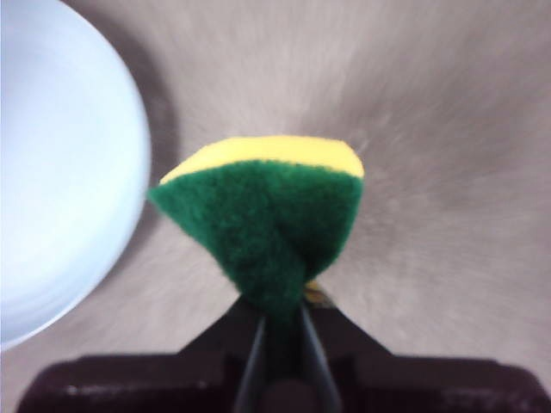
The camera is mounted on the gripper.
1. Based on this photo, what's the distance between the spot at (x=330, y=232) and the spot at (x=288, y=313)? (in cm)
About 2.4 centimeters
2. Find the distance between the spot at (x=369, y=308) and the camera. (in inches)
About 8.6 inches
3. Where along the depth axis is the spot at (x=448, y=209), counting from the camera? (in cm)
About 22.6 centimeters
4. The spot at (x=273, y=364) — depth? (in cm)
About 10.3 centimeters
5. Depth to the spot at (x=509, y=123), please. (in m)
About 0.231 meters
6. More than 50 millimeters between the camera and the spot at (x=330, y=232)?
Yep
